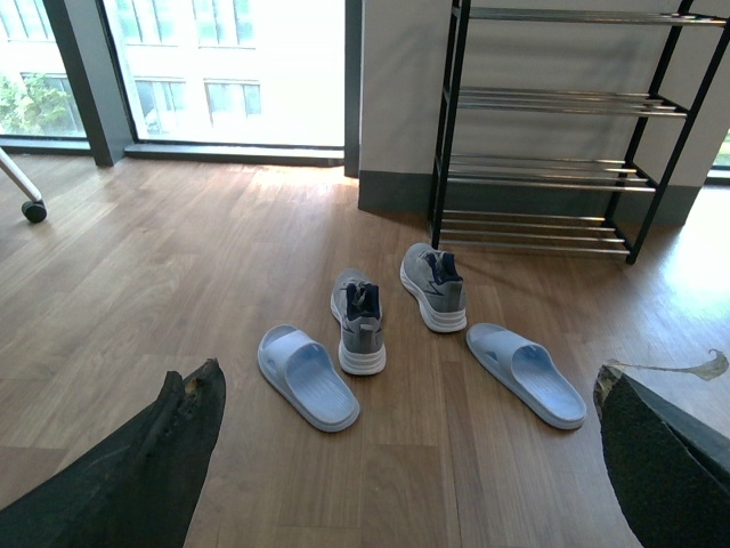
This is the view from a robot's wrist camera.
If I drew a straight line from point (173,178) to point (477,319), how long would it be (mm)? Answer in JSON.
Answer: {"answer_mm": 1239}
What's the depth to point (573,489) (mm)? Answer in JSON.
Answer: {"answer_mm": 641}
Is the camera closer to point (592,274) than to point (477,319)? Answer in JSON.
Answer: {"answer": false}
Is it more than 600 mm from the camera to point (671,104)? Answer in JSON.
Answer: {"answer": true}
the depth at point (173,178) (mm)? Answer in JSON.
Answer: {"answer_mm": 1638}
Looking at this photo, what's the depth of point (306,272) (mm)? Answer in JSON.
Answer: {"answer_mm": 1104}
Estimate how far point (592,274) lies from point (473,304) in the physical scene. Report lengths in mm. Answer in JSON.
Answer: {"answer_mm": 335}
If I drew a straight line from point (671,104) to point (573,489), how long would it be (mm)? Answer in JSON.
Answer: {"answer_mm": 867}
